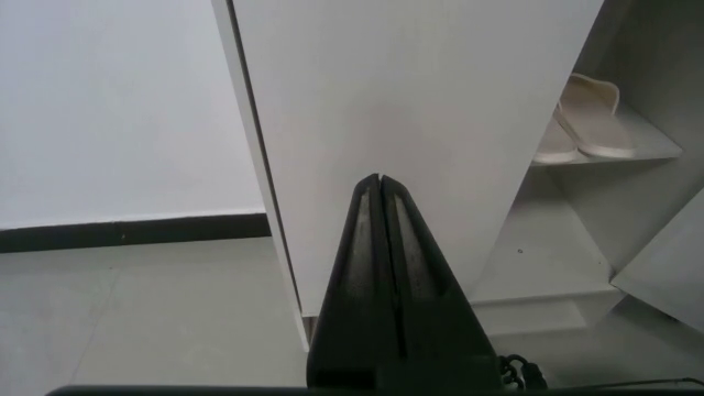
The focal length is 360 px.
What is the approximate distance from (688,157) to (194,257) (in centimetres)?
80.8

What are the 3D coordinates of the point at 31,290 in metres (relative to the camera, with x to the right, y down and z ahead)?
(-0.626, 0.173, 0.705)

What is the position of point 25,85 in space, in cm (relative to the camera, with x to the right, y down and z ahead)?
(-47.5, -17.0, 52.7)

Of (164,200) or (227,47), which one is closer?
(227,47)

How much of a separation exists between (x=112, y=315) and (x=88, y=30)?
48.7 cm

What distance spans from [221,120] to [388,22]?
0.425m

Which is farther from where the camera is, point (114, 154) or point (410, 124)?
point (114, 154)

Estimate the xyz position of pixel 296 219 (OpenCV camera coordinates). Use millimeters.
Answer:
(-54, 17, 357)

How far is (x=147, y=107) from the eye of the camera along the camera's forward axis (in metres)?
0.562

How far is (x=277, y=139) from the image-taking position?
0.943ft

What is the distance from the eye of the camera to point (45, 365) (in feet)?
2.015

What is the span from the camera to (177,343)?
0.636 m

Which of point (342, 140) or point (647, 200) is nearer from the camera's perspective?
point (342, 140)

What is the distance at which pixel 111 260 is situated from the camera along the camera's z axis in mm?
745

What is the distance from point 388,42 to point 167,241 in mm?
695

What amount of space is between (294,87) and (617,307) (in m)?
0.757

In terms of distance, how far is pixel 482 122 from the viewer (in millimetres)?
300

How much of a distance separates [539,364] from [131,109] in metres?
0.785

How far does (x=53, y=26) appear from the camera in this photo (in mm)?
476

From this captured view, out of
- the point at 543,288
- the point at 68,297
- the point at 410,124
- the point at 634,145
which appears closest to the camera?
the point at 410,124

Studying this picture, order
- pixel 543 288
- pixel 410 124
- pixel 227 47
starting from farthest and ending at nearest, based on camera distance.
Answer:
1. pixel 543 288
2. pixel 410 124
3. pixel 227 47

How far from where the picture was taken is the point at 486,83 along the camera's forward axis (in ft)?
0.898

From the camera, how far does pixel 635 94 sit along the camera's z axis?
1.648 ft
